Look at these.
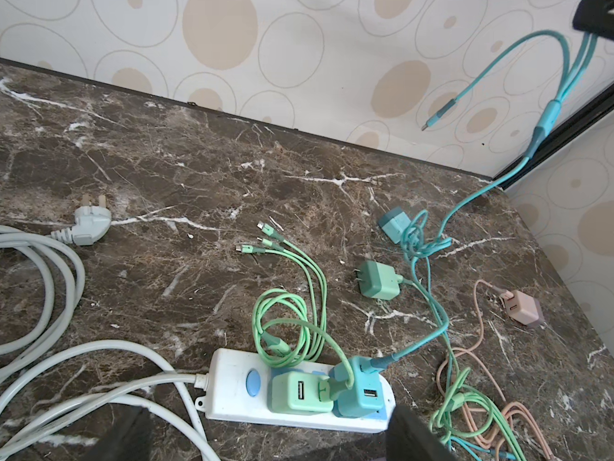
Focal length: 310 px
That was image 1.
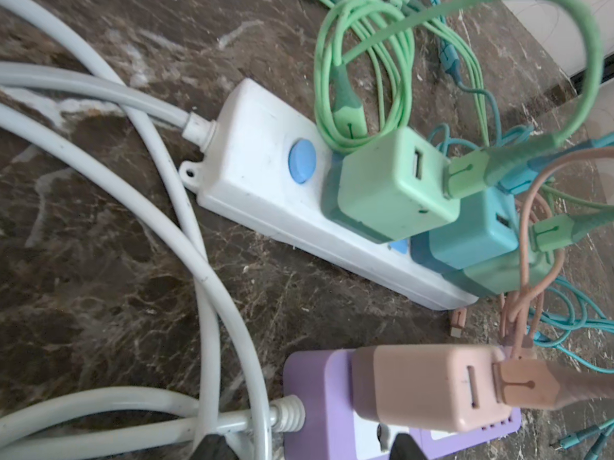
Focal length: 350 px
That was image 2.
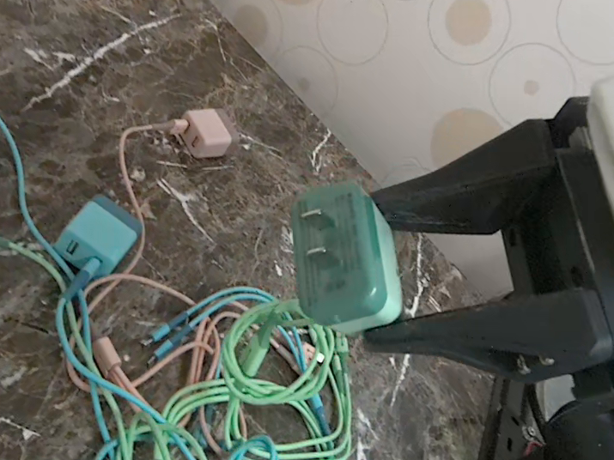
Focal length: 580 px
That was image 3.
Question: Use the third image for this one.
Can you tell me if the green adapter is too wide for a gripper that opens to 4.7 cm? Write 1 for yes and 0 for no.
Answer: 0

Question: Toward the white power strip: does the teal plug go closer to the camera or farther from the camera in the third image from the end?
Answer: closer

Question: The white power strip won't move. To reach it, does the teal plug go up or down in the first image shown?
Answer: down

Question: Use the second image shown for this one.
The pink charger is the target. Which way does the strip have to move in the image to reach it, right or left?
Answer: right

